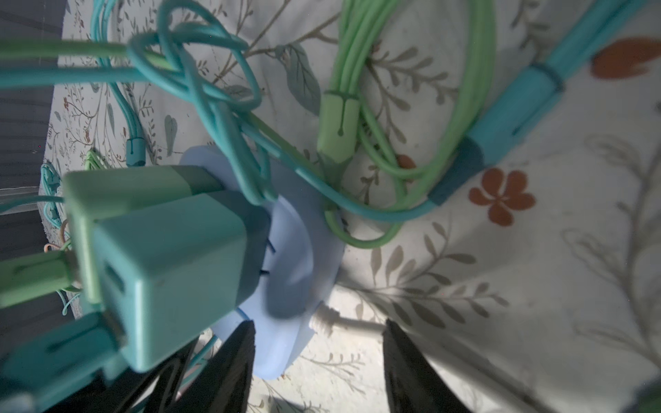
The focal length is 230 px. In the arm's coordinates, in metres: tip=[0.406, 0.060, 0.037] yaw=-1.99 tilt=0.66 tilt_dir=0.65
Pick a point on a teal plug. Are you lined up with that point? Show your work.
Teal plug: pixel (180, 253)
Going straight down, the gripper lands at: (324, 324)
Gap right in the picture ≈ -0.015 m
Gap up in the picture ≈ 0.043 m
Picture right, in the arm's axes = (cos(yaw), sin(yaw)) = (cos(-1.99), sin(-1.99)) = (-0.407, -0.913)
Picture up, in the arm's axes = (-sin(yaw), cos(yaw)) = (0.913, -0.407)
Move = gap right × picture right + gap up × picture up = -0.015 × (-0.407, -0.913) + 0.043 × (0.913, -0.407) = (0.045, -0.004) m
Goal = tip + move = (0.406, 0.060) + (0.045, -0.004) = (0.451, 0.056) m
Length of the move = √(0.045² + (-0.004)²) = 0.045 m
Lined up (within 0.02 m)? 0.045 ≥ 0.02, so no
